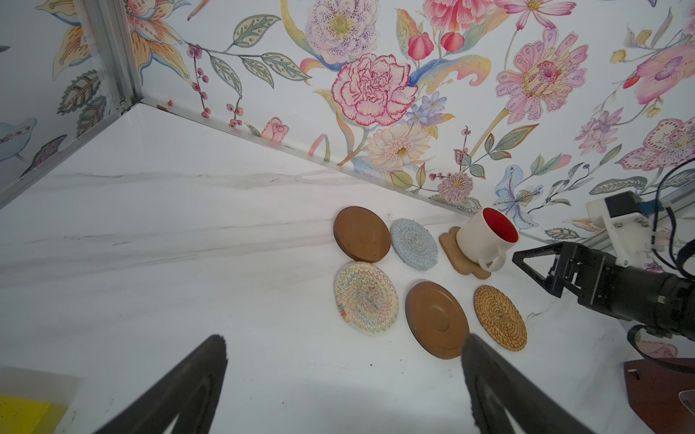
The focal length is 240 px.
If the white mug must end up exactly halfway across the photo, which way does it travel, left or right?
Left.
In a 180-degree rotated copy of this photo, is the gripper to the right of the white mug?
Yes.
